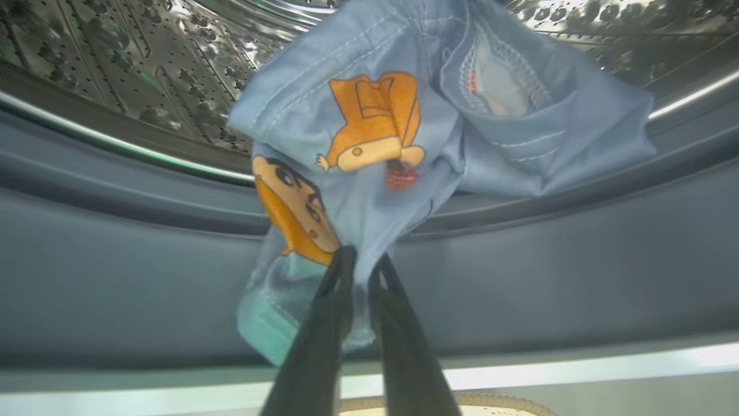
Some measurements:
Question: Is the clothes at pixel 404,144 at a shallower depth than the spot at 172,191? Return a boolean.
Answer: True

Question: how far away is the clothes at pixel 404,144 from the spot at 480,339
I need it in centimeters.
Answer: They're about 7.6 centimeters apart.

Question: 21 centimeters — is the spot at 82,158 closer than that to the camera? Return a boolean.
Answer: True

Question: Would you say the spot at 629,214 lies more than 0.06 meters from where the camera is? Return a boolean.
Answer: True

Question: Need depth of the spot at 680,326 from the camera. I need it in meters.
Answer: Somewhere near 0.084 meters.

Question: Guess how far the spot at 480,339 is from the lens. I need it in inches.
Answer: 4.0 inches or so.

